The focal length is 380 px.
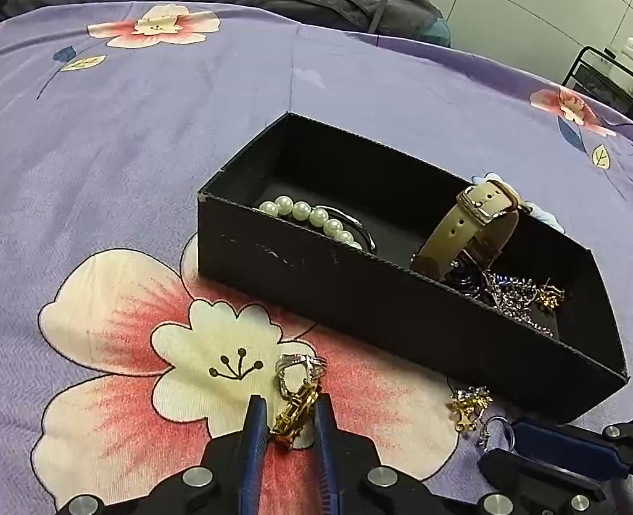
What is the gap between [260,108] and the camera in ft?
0.899

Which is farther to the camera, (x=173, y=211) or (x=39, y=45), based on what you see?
(x=39, y=45)

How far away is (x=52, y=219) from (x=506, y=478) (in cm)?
23.2

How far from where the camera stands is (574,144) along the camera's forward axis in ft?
1.345

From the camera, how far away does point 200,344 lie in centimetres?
13.2

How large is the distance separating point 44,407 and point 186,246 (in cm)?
9.3

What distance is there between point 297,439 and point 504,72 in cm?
56.4

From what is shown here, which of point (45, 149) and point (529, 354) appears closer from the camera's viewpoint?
point (529, 354)

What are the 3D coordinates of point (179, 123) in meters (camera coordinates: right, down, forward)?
(-0.091, -0.094, 0.237)

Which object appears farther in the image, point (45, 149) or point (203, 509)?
point (45, 149)

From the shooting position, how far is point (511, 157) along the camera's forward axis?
329 mm

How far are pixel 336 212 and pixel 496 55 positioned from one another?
140.2cm

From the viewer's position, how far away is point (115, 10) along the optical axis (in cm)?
39.8

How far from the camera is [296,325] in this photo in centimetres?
15.0

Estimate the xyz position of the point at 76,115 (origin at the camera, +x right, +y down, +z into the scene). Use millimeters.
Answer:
(-169, -109, 221)

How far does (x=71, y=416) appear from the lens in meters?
0.098

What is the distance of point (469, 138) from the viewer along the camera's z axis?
0.331 m
